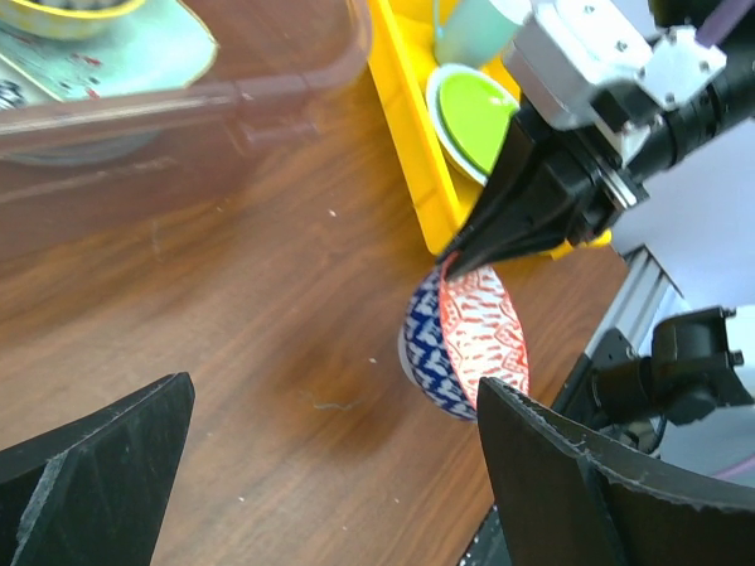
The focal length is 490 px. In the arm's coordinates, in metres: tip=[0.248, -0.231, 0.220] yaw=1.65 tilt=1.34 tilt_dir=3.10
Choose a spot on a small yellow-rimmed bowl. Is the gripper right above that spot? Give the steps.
Small yellow-rimmed bowl: pixel (44, 22)
Spot straight below the gripper: (195, 475)
Error right in the image ≈ -0.137 m
Error up in the image ≈ 0.223 m
Image right, in the arm's axes = (cos(yaw), sin(yaw)) = (cos(1.65), sin(1.65)) = (-0.079, 0.997)
Image up, in the arm's axes = (-sin(yaw), cos(yaw)) = (-0.997, -0.079)
Move = error right × image right + error up × image up = -0.137 × (-0.079, 0.997) + 0.223 × (-0.997, -0.079) = (-0.212, -0.154) m
Target = tip + move = (0.248, -0.231) + (-0.212, -0.154) = (0.036, -0.385) m
Length of the move = √((-0.212)² + (-0.154)²) = 0.262 m
Lined up (within 0.02 m)? 0.262 ≥ 0.02, so no
